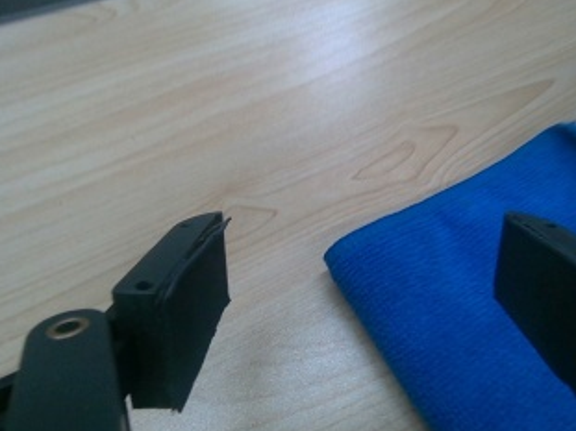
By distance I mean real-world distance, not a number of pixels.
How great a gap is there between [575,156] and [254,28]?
18.1 centimetres

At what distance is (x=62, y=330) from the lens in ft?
0.213

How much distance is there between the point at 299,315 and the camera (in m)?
0.146

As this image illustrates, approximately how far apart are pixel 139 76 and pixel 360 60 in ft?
0.387

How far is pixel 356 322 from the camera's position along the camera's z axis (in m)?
0.144

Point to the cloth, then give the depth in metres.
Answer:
(445, 298), 0.133 metres

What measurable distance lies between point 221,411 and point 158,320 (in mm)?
78

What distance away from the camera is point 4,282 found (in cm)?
15.7

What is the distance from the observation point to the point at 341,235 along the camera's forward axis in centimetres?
16.3

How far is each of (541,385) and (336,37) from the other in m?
0.199

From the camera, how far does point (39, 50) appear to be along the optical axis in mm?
228

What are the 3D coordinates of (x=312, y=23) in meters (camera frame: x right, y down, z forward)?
(0.015, -0.115, 0.238)

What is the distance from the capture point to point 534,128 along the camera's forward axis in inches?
7.50

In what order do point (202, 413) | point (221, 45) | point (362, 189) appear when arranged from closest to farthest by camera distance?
point (202, 413), point (362, 189), point (221, 45)

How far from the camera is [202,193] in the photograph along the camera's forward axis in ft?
0.575

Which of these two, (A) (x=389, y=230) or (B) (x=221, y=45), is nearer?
(A) (x=389, y=230)

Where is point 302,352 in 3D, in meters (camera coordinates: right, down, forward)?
(0.005, 0.047, 0.139)

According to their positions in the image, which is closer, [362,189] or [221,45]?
[362,189]
